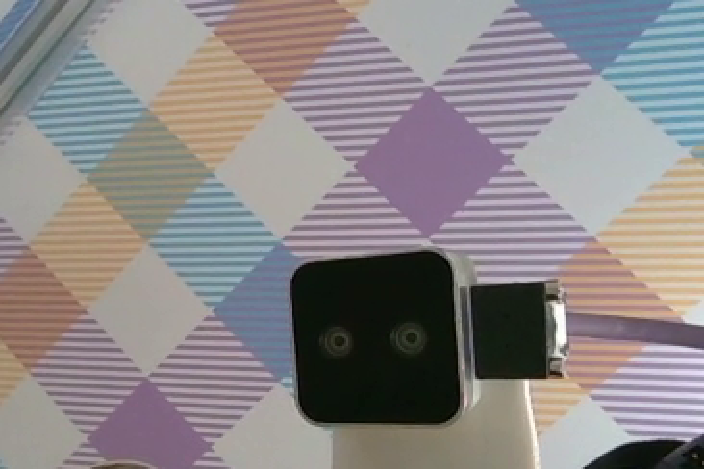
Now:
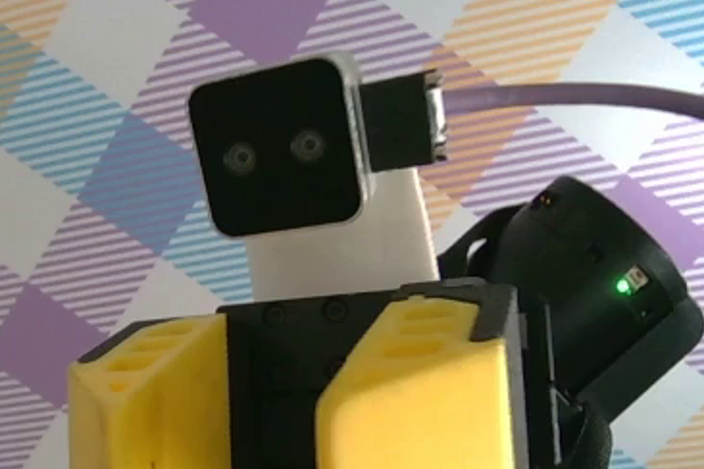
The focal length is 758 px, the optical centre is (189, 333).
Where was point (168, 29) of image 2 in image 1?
[333, 176]
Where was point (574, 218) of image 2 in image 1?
moved
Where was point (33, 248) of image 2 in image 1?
[160, 348]
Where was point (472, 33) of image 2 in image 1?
[627, 235]
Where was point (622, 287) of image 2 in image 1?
moved
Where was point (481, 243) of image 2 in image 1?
moved
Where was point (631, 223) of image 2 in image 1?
moved
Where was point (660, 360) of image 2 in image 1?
moved
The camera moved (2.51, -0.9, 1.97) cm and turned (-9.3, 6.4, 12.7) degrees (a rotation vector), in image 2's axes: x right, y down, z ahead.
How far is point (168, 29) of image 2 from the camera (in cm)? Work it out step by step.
Same point in image 1: (333, 176)
Lens distortion: small
Corrected for the turn = (333, 176) rotated by (9.3, -6.4, -12.7) degrees = (199, 26)
Parallax in x = 199 - 168 = 31 px
Pixels from centre = 199 - 189 = 10 px
Depth = (focal length * move right - pixels from centre * move ahead) / parallax = (758 * 2.51 - 10 * 1.97) / 31 = (1902.58 - 19.7) / 31 = 1882.88 / 31 = 60.7 cm
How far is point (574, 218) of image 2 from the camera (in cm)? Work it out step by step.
Same point in image 1: it moved, so can't triangulate
Depth by eye ≈ 24.1 cm
